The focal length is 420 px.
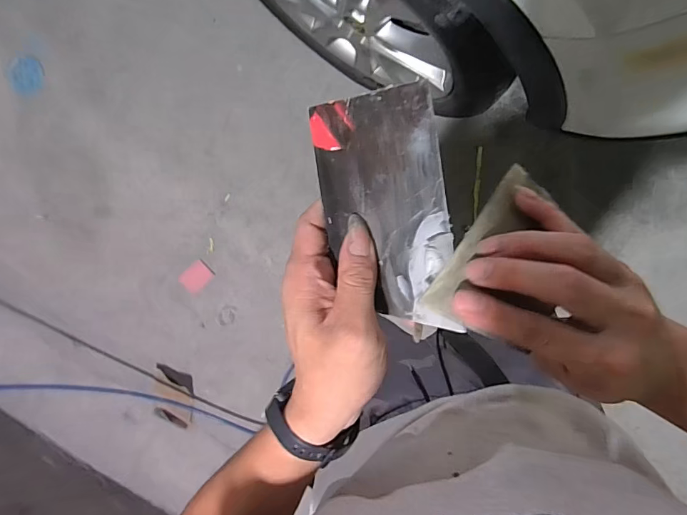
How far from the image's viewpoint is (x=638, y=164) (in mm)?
1198

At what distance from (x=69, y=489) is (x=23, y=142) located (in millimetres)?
1067

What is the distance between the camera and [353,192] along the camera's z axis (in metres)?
0.26

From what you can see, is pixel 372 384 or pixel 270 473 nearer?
pixel 372 384

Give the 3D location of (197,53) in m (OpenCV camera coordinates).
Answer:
(-0.452, -0.634, 1.298)

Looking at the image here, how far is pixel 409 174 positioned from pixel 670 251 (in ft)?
4.64

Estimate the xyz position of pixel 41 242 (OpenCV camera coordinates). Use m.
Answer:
(-0.982, -0.047, 1.358)

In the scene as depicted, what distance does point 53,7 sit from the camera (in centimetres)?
134.4

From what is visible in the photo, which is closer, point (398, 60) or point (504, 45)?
point (504, 45)

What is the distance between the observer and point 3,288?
4.522 ft

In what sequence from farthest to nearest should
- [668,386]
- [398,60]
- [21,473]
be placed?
[21,473] → [398,60] → [668,386]

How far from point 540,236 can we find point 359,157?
0.11 m

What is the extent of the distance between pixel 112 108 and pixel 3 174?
398 mm

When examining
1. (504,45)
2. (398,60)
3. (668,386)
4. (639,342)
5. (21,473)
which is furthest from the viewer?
(21,473)

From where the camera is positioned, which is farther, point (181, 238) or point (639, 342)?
point (181, 238)

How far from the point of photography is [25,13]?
1347mm

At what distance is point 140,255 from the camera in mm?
1366

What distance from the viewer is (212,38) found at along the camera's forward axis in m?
1.29

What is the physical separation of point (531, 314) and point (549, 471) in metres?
0.13

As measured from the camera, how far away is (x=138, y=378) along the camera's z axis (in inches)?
58.05

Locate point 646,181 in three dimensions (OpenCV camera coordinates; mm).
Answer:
(898, -225, 1222)

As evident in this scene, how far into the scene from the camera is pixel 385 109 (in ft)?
0.82

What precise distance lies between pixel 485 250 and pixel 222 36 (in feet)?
4.34
